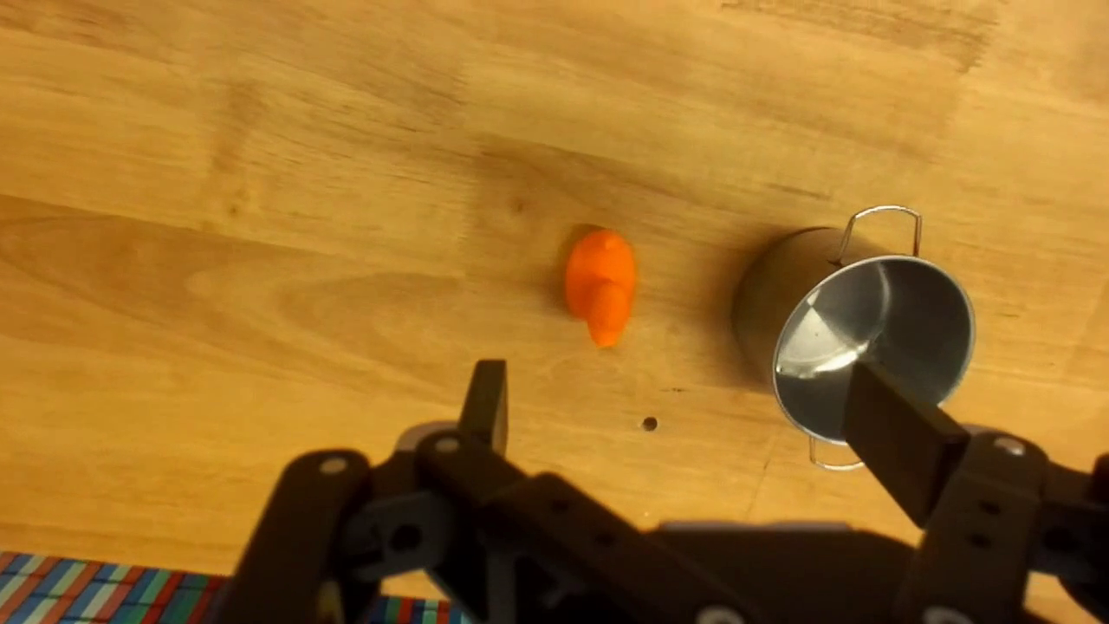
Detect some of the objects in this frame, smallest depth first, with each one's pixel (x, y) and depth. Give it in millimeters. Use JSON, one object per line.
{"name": "orange rubber duck", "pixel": [600, 277], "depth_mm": 320}
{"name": "silver metal pot", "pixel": [818, 302], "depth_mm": 349}

